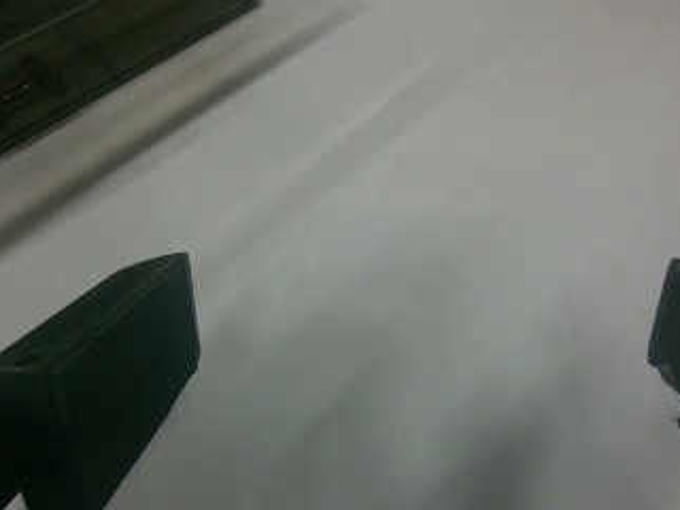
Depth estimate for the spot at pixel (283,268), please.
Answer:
155 mm
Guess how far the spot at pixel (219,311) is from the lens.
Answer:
149 mm
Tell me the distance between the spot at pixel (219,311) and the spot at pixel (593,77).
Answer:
177 mm
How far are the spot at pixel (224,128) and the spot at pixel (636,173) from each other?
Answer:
160 mm
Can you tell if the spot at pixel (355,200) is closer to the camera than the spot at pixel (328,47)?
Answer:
Yes
